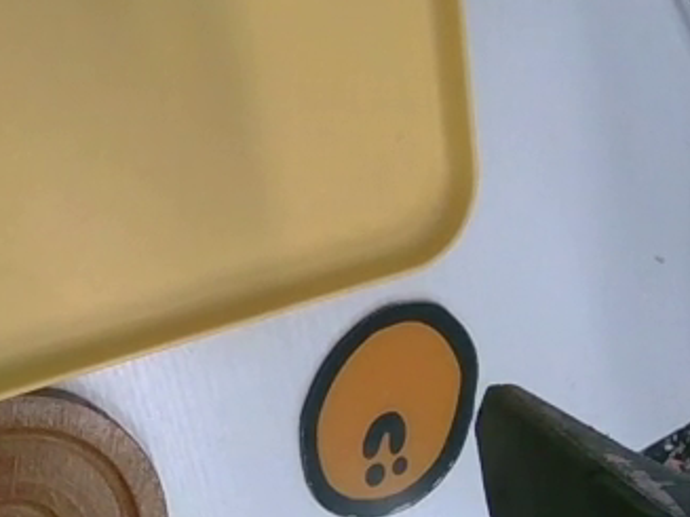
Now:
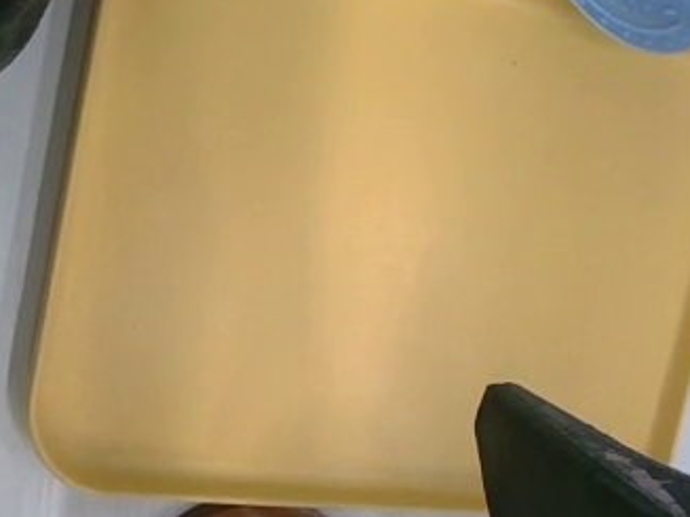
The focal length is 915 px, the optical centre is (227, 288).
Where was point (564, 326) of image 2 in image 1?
[278, 56]
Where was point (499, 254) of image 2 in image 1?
out of view
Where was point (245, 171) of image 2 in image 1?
out of view
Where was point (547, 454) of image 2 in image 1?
on the gripper
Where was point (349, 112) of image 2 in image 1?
out of view
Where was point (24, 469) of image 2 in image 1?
out of view
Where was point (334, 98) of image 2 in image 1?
out of view
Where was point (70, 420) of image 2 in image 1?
out of view
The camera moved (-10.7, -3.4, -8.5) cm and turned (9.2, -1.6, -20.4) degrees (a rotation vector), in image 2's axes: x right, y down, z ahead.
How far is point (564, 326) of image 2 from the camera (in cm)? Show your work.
Match in image 1: (278, 56)
Lens distortion: small
Corrected for the turn = (278, 56) rotated by (-9.2, 1.6, 20.4) degrees = (352, 240)
Shift in x = 352 − 564 = -212 px
Pixels from centre = 352 − 227 = 125 px
Depth = (focal length × move right − pixels from centre × move ahead) / shift = (915 × (-10.7) − 125 × (-8.5)) / (-212) = (-9790.5 − (-1062.5)) / (-212) = -8728 / (-212) = 41.2 cm
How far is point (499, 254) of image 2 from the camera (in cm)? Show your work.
Match in image 1: out of view, so can't triangulate
Estimated depth ≈ 38.8 cm
